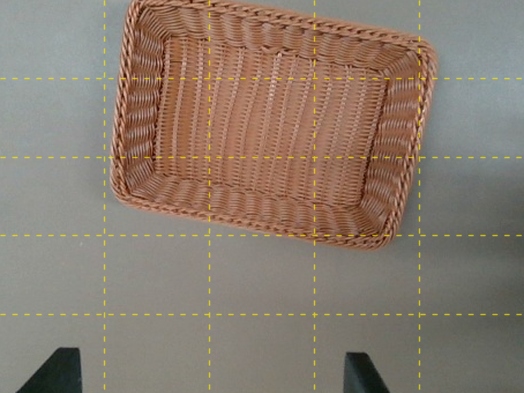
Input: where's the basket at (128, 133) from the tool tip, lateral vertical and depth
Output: Left by 12.3 centimeters, then up by 11.6 centimeters, then forward by 37.1 centimeters.
